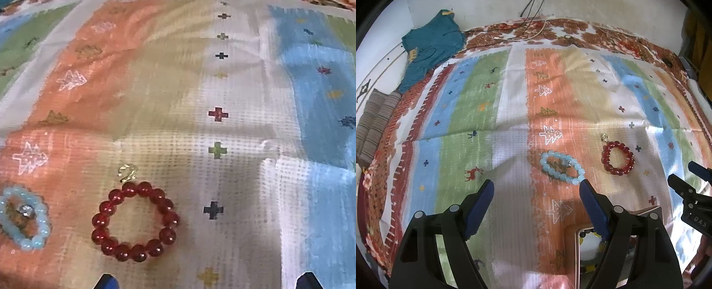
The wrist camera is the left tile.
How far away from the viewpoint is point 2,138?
0.292m

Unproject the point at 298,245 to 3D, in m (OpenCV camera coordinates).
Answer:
(0.093, 0.076, 0.201)

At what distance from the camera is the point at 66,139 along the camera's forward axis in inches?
11.27

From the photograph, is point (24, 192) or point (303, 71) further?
point (303, 71)

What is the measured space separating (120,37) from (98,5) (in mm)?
166

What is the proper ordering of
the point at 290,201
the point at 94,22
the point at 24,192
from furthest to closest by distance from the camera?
the point at 94,22, the point at 24,192, the point at 290,201

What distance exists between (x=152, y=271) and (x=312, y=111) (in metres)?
0.236

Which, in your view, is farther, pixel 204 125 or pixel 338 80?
pixel 338 80

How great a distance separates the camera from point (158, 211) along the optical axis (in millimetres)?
233

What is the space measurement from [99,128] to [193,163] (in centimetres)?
10.9

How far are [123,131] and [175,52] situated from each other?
0.505 ft

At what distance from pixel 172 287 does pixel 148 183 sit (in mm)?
90

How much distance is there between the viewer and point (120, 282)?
19.8 centimetres

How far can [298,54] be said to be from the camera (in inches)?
14.81

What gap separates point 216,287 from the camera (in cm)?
18.6

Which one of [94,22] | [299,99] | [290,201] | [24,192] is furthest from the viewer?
[94,22]

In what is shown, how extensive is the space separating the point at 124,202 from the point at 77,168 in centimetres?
6.6

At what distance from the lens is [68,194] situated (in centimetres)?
25.3

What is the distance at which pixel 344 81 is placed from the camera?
33.8 centimetres

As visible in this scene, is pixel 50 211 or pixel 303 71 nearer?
pixel 50 211

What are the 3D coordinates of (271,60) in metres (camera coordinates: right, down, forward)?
(0.119, -0.115, 0.363)

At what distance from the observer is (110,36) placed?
426mm

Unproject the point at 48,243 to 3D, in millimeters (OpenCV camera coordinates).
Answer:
(-113, 79, 222)
